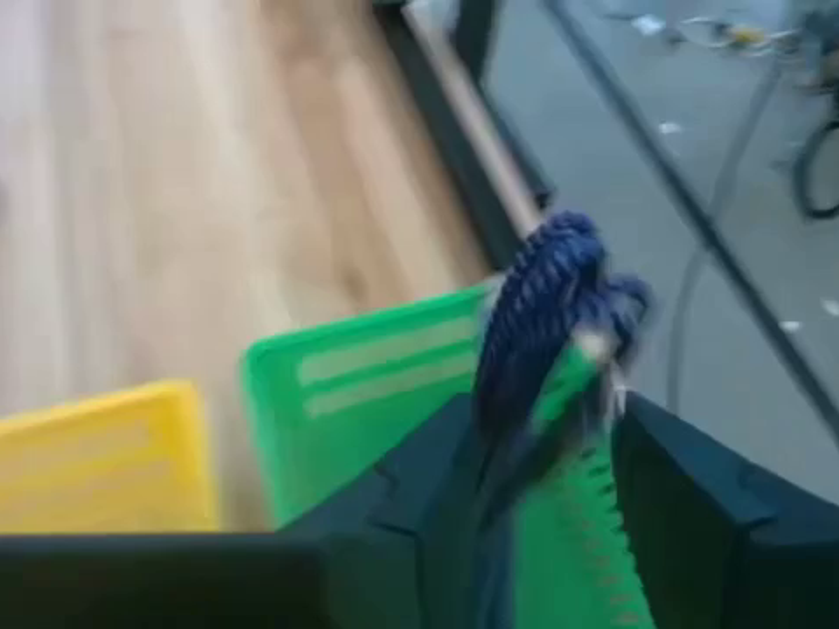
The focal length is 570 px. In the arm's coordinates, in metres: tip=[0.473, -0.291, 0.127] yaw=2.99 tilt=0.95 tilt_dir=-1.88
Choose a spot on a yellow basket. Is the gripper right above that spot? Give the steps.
Yellow basket: pixel (88, 465)
Where the gripper would land: (446, 550)
Gap right in the picture ≈ -0.121 m
Gap up in the picture ≈ 0.014 m
Picture right, in the arm's axes = (cos(yaw), sin(yaw)) = (cos(2.99), sin(2.99)) = (-0.989, 0.151)
Picture up, in the arm's axes = (-sin(yaw), cos(yaw)) = (-0.151, -0.989)
Move = gap right × picture right + gap up × picture up = -0.121 × (-0.989, 0.151) + 0.014 × (-0.151, -0.989) = (0.118, -0.032) m
New position = tip + move = (0.473, -0.291) + (0.118, -0.032) = (0.591, -0.323) m
Length of the move = √(0.118² + (-0.032)²) = 0.122 m
Lined up (within 0.02 m)? 0.122 ≥ 0.02, so no
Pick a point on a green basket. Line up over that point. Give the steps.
Green basket: pixel (352, 378)
Where the gripper would land: (446, 550)
Gap right in the picture ≈ -0.044 m
Gap up in the picture ≈ 0.053 m
Picture right, in the arm's axes = (cos(yaw), sin(yaw)) = (cos(2.99), sin(2.99)) = (-0.989, 0.151)
Picture up, in the arm's axes = (-sin(yaw), cos(yaw)) = (-0.151, -0.989)
Move = gap right × picture right + gap up × picture up = -0.044 × (-0.989, 0.151) + 0.053 × (-0.151, -0.989) = (0.036, -0.059) m
New position = tip + move = (0.473, -0.291) + (0.036, -0.059) = (0.509, -0.350) m
Length of the move = √(0.036² + (-0.059)²) = 0.069 m
Lined up before the move (within 0.02 m)? 0.069 ≥ 0.02, so no
